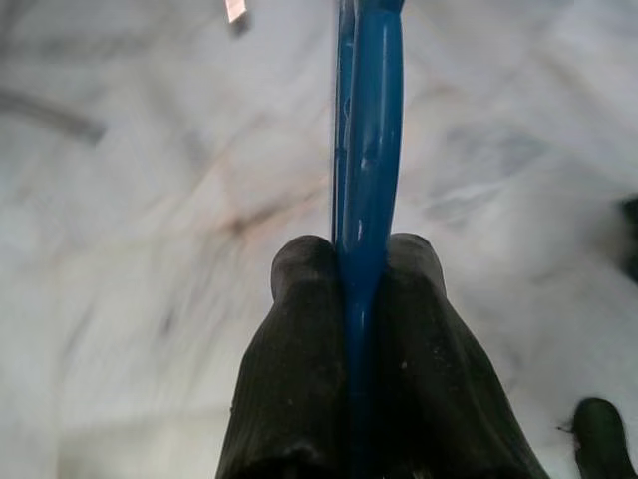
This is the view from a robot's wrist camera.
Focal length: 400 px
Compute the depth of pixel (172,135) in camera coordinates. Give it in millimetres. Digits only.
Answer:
782
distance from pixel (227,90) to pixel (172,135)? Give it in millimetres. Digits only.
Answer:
142
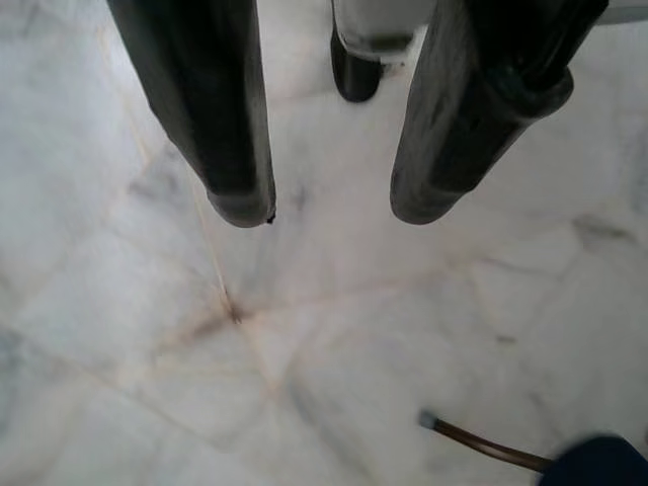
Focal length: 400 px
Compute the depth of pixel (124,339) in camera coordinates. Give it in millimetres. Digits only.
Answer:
641
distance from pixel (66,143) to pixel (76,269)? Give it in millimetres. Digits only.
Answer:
192
